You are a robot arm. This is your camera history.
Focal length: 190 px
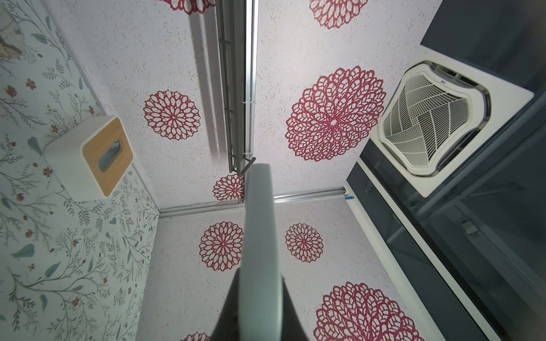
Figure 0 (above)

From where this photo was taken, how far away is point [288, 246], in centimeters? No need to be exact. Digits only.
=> 85
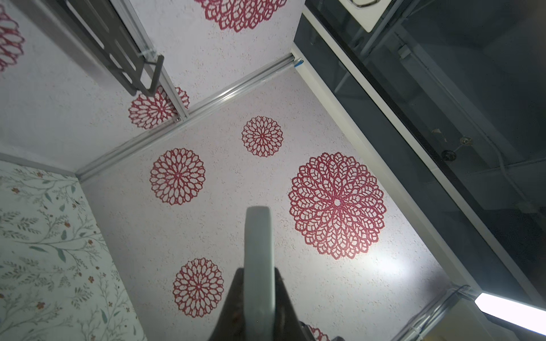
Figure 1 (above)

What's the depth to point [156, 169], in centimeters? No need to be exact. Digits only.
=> 73
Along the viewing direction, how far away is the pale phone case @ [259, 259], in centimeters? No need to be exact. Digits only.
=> 7
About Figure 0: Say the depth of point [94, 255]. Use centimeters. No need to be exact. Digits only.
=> 44
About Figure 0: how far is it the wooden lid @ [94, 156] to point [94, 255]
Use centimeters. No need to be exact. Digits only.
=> 22
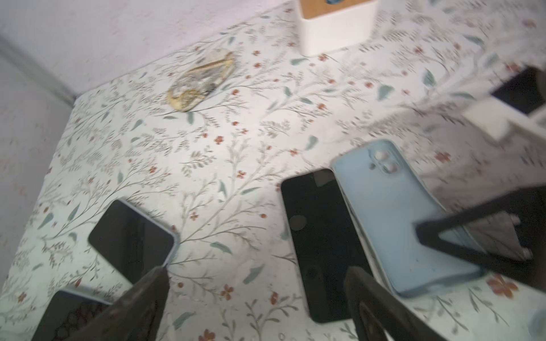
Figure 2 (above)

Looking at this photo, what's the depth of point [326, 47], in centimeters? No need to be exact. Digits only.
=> 34
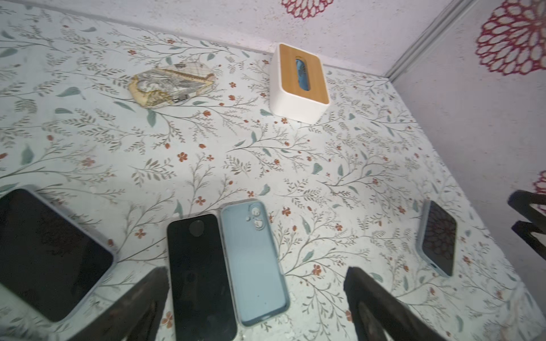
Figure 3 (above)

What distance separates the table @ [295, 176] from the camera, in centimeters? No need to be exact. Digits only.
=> 37
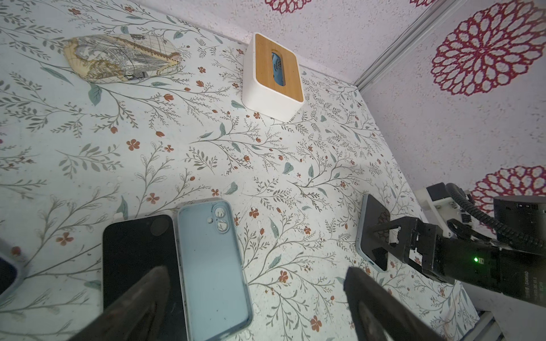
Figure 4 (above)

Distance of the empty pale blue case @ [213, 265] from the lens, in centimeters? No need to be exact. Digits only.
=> 24
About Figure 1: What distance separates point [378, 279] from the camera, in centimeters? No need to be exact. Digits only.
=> 68
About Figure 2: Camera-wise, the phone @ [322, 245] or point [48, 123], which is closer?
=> phone @ [322, 245]
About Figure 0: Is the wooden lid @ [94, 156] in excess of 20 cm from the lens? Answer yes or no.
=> yes
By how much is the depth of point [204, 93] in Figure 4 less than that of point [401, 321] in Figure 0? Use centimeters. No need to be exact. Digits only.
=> 31
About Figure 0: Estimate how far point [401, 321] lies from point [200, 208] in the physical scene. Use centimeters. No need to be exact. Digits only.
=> 89
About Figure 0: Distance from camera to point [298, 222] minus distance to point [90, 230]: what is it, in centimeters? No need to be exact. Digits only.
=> 49
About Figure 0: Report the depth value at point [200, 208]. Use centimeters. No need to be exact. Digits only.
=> 93
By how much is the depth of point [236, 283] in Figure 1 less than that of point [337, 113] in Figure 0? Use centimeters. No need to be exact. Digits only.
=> 63
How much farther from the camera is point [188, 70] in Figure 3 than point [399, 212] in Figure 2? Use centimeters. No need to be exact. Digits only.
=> 16
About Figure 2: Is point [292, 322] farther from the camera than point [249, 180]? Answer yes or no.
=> no
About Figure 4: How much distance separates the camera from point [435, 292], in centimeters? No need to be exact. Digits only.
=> 41
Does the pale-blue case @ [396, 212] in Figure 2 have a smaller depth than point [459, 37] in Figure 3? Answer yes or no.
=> yes
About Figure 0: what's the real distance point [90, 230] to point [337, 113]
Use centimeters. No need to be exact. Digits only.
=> 80
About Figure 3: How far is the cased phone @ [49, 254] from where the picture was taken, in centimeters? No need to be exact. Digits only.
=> 21
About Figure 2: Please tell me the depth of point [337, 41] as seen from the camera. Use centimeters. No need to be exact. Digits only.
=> 33
